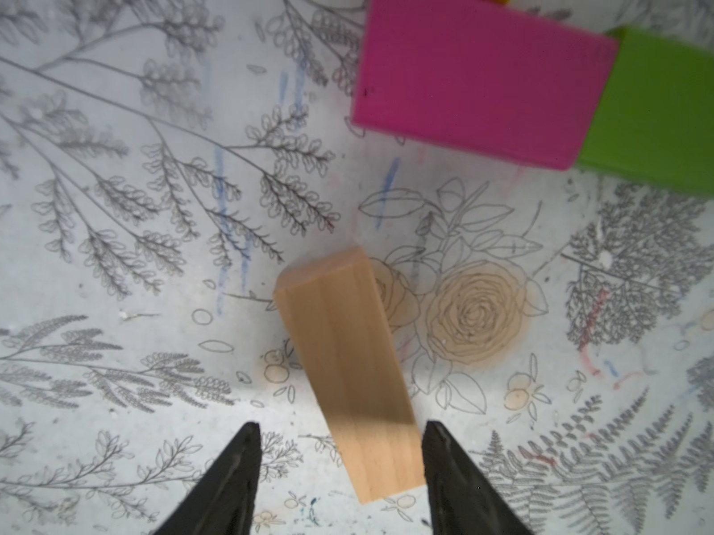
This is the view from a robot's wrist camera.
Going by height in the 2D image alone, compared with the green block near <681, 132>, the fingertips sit lower.
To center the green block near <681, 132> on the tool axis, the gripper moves 9 cm to the right and 8 cm up.
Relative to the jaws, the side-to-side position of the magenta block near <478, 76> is 3 cm to the right.
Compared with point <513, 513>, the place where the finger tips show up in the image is higher.
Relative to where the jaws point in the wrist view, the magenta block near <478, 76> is 9 cm up.
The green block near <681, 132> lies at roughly 8 cm from the camera.
